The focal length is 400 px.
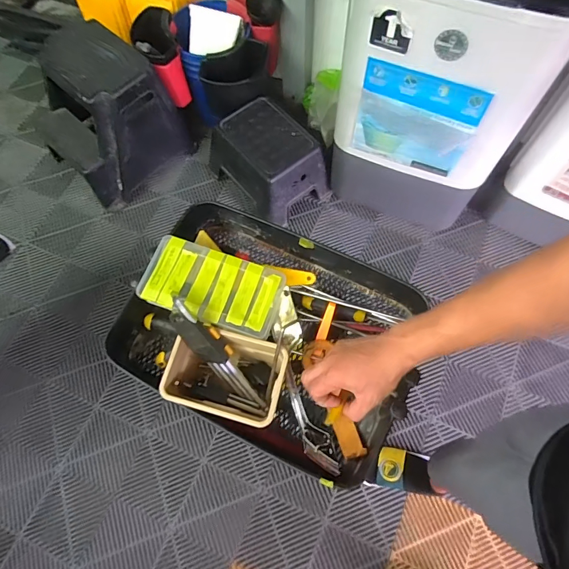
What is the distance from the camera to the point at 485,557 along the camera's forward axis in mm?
1092

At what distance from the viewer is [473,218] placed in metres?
1.488

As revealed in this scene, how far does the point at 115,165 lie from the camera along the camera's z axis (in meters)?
1.410

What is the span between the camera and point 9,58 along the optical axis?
76.76 inches

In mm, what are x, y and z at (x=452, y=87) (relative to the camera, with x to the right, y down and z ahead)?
(384, -449, 920)

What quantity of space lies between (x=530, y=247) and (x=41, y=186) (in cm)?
184.1

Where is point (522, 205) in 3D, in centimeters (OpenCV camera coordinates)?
(79.5, -26.3, 134.6)

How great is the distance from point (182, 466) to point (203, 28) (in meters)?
1.435

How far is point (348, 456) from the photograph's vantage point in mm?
567

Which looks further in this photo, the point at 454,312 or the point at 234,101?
the point at 234,101

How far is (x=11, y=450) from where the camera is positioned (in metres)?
1.228

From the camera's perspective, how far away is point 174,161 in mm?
1565

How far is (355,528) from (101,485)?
2.430 feet

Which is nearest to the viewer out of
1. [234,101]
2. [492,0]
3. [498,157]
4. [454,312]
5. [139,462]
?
[454,312]

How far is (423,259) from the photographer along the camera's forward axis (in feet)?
4.692

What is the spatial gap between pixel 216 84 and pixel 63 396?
1.138 metres

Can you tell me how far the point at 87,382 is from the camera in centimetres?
129.6

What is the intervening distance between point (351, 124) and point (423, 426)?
923 millimetres

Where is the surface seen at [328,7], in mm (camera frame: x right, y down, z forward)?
(154, -963, 1398)

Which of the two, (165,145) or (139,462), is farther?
(165,145)

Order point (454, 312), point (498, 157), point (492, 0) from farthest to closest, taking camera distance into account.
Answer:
point (498, 157)
point (492, 0)
point (454, 312)

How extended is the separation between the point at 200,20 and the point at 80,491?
1537 millimetres

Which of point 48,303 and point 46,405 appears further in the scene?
point 48,303
